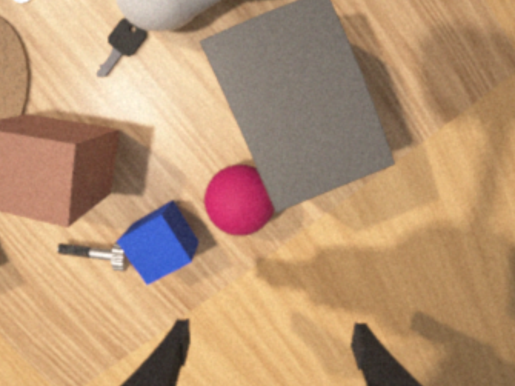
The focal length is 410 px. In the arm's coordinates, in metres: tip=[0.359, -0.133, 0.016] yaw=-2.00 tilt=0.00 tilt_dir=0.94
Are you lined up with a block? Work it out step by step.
Block: at (159, 243)
Going straight down, the gripper lands at: (268, 259)
Error right in the picture ≈ -0.063 m
Error up in the picture ≈ 0.022 m
Picture right, in the arm's axes = (cos(yaw), sin(yaw)) = (cos(-2.00), sin(-2.00)) = (-0.416, -0.909)
Picture up, in the arm's axes = (-sin(yaw), cos(yaw)) = (0.909, -0.416)
Move = error right × picture right + error up × picture up = -0.063 × (-0.416, -0.909) + 0.022 × (0.909, -0.416) = (0.046, 0.048) m
New position = tip + move = (0.359, -0.133) + (0.046, 0.048) = (0.405, -0.085) m
Distance to move = √(0.046² + 0.048²) = 0.066 m
Lined up (within 0.02 m)? 0.066 ≥ 0.02, so no
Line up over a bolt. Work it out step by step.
Bolt: at (97, 252)
Going straight down, the gripper lands at: (268, 259)
Error right in the picture ≈ -0.109 m
Error up in the picture ≈ 0.006 m
Picture right, in the arm's axes = (cos(yaw), sin(yaw)) = (cos(-2.00), sin(-2.00)) = (-0.416, -0.909)
Picture up, in the arm's axes = (-sin(yaw), cos(yaw)) = (0.909, -0.416)
Move = error right × picture right + error up × picture up = -0.109 × (-0.416, -0.909) + 0.006 × (0.909, -0.416) = (0.051, 0.097) m
New position = tip + move = (0.359, -0.133) + (0.051, 0.097) = (0.410, -0.036) m
Distance to move = √(0.051² + 0.097²) = 0.110 m
Lined up already (within 0.02 m)? 0.110 ≥ 0.02, so no
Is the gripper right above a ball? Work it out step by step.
Ball: at (239, 200)
Going straight down, the gripper lands at: (268, 259)
Error right in the picture ≈ -0.018 m
Error up in the picture ≈ 0.049 m
Picture right, in the arm's axes = (cos(yaw), sin(yaw)) = (cos(-2.00), sin(-2.00)) = (-0.416, -0.909)
Picture up, in the arm's axes = (-sin(yaw), cos(yaw)) = (0.909, -0.416)
Move = error right × picture right + error up × picture up = -0.018 × (-0.416, -0.909) + 0.049 × (0.909, -0.416) = (0.052, -0.004) m
New position = tip + move = (0.359, -0.133) + (0.052, -0.004) = (0.411, -0.137) m
Distance to move = √(0.052² + (-0.004)²) = 0.052 m
Lined up (within 0.02 m)? 0.052 ≥ 0.02, so no
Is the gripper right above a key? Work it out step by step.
Key: at (122, 45)
Going straight down, the gripper lands at: (268, 259)
Error right in the picture ≈ -0.089 m
Error up in the picture ≈ 0.132 m
Picture right, in the arm's axes = (cos(yaw), sin(yaw)) = (cos(-2.00), sin(-2.00)) = (-0.416, -0.909)
Picture up, in the arm's axes = (-sin(yaw), cos(yaw)) = (0.909, -0.416)
Move = error right × picture right + error up × picture up = -0.089 × (-0.416, -0.909) + 0.132 × (0.909, -0.416) = (0.157, 0.026) m
New position = tip + move = (0.359, -0.133) + (0.157, 0.026) = (0.516, -0.107) m
Distance to move = √(0.157² + 0.026²) = 0.159 m
Lined up (within 0.02 m)? 0.159 ≥ 0.02, so no
